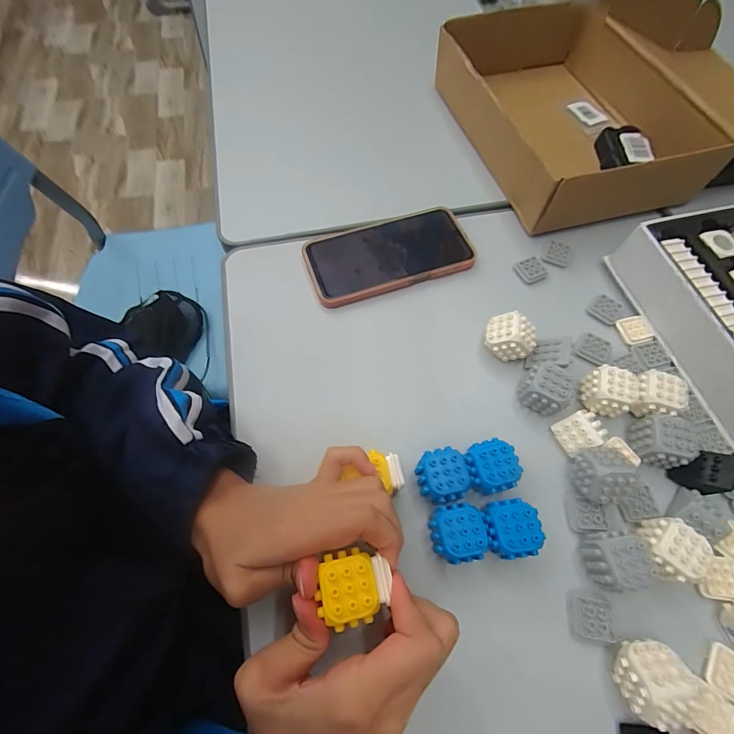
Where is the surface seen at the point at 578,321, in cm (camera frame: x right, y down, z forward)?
(20.9, -4.5, 36.9)

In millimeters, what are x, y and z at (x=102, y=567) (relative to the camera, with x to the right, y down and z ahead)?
(-164, 124, 232)

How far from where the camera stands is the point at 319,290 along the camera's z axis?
0.371m

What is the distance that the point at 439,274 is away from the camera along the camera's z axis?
0.380m

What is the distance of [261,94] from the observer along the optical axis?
106.1cm

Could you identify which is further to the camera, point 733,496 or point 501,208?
point 501,208

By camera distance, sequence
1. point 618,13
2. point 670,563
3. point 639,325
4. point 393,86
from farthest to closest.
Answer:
point 393,86 > point 618,13 > point 639,325 > point 670,563

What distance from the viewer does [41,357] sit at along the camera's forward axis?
0.880 ft

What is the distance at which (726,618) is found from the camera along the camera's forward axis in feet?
0.835

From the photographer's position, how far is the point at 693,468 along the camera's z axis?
289mm

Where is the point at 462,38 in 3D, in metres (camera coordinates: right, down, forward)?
(0.131, -0.453, 0.516)

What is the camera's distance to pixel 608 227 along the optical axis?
41.9cm

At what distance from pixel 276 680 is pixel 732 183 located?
668 millimetres

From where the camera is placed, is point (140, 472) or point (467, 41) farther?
point (467, 41)

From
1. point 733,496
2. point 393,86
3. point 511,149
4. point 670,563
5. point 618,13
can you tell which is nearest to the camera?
point 670,563

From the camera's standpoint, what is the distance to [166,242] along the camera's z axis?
0.746 meters

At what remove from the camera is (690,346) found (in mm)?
324

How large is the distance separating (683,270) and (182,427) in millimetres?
427

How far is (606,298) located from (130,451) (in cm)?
43.1

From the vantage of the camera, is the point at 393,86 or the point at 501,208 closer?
the point at 501,208

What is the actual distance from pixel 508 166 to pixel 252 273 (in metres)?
0.312

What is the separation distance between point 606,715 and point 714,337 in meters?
0.289

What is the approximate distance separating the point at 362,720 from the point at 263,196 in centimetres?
145.3
